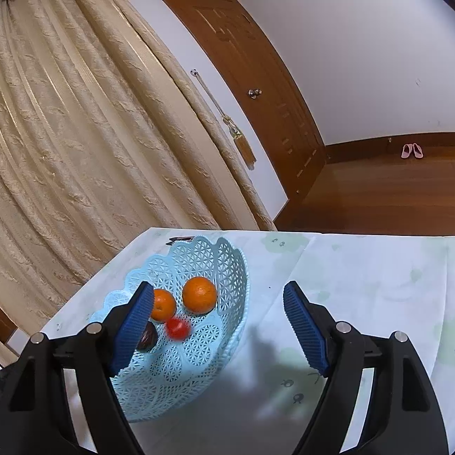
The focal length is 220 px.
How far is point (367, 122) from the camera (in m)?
1.508
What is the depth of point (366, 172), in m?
1.551
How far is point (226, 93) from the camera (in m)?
1.169
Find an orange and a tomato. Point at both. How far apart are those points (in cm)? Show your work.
Orange: pixel (200, 294), depth ≈ 20.3 cm
Tomato: pixel (177, 328), depth ≈ 19.6 cm
Difference in the image plane ≈ 4.2 cm
Depth difference = 20.3 − 19.6 = 0.7 cm
Straight-line distance = √(difference in the image plane² + depth difference²) = √(4.2² + 0.7²) = 4.3 cm
